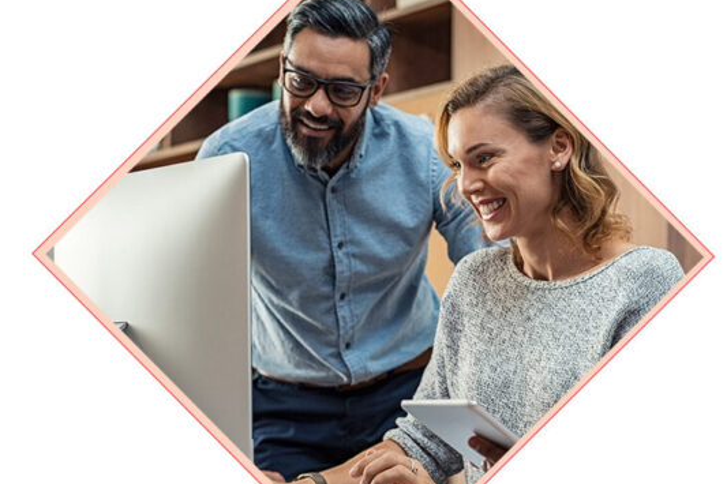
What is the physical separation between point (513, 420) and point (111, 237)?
0.52 metres

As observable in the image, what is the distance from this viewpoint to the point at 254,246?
1.44 m

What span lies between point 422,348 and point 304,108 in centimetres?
42

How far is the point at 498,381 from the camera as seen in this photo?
3.99 feet

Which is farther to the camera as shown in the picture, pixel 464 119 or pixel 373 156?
pixel 373 156

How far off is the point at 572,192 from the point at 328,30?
1.22ft

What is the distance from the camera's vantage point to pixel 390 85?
1.85 metres

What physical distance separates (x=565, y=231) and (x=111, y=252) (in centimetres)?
53

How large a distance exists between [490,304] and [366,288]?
0.85ft

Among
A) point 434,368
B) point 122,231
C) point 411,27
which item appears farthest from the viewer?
point 411,27

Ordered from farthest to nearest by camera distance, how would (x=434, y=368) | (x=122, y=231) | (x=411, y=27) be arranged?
(x=411, y=27) → (x=434, y=368) → (x=122, y=231)

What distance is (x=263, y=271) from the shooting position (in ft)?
4.74

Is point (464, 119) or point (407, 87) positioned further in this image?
point (407, 87)

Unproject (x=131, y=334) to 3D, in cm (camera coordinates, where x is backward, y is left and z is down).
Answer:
(-105, 24, 10)

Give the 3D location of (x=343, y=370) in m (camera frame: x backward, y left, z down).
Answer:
(-1.47, 0.03, 0.19)

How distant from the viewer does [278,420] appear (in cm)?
151

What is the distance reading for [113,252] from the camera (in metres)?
1.07

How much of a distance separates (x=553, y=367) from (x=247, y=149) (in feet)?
1.84

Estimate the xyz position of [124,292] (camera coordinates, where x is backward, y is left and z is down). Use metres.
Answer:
(-1.05, 0.25, 0.05)

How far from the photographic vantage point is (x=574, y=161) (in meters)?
1.19

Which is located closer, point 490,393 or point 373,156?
point 490,393

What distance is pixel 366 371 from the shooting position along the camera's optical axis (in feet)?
4.83

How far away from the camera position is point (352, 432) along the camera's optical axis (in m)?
1.49
